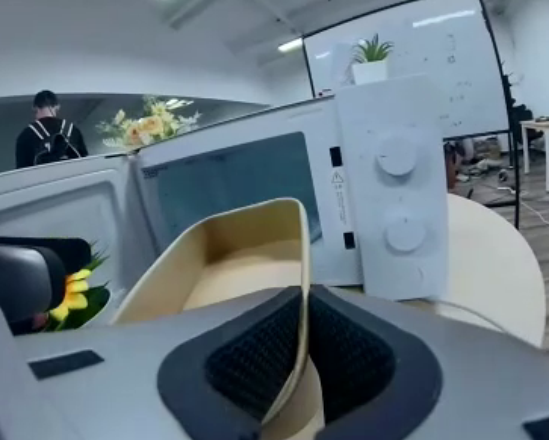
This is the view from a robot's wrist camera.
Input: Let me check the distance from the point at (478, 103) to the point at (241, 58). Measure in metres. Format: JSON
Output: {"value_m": 4.733}
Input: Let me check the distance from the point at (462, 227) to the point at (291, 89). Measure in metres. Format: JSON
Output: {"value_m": 5.149}
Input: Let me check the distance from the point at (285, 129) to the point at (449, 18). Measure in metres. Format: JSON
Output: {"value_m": 1.482}
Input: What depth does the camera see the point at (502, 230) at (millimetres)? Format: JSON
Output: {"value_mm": 293}
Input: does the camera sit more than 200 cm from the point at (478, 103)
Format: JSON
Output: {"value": false}
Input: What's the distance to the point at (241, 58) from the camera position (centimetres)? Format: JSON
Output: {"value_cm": 413.8}
